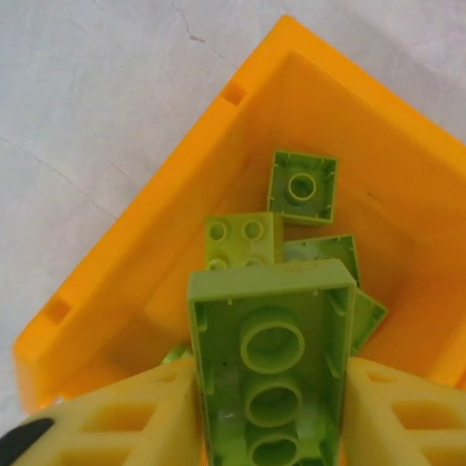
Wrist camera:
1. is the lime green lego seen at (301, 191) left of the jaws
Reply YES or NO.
NO
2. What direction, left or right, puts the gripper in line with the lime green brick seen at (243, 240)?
left
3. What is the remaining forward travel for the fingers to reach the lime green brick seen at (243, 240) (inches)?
3.0 in
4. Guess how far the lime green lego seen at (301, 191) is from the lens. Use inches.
7.2 in
